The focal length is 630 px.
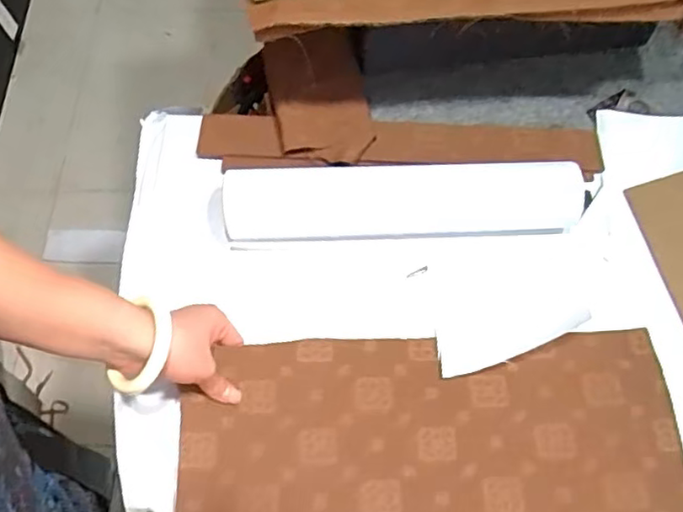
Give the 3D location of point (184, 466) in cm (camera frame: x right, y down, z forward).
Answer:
(-13.7, 18.3, 54.3)

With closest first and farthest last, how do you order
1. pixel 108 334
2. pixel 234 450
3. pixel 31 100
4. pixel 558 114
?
pixel 108 334, pixel 234 450, pixel 558 114, pixel 31 100

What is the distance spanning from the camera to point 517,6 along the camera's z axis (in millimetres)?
563

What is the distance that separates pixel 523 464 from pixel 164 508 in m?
0.322

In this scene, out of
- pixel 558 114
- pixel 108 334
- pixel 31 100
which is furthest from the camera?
pixel 31 100

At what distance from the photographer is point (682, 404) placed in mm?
579

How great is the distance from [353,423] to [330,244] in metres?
0.182

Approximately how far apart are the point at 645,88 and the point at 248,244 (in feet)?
1.630

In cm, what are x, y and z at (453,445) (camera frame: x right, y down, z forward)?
(10.2, 17.2, 57.0)

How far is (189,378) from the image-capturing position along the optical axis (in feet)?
1.714

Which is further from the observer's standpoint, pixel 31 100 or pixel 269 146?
pixel 31 100

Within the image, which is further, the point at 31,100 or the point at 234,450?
the point at 31,100

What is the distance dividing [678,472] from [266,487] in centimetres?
36.5

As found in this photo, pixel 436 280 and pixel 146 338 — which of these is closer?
pixel 146 338

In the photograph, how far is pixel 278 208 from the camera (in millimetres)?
644

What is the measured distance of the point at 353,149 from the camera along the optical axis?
692 millimetres

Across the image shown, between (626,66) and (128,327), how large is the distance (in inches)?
25.29

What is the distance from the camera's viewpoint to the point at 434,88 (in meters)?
0.727

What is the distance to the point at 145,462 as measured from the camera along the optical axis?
1.841 ft

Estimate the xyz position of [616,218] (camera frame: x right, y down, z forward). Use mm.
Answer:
(294, -40, 669)

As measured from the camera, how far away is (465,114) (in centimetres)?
71.1

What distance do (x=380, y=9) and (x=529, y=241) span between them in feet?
0.912

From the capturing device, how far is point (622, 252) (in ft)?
2.146
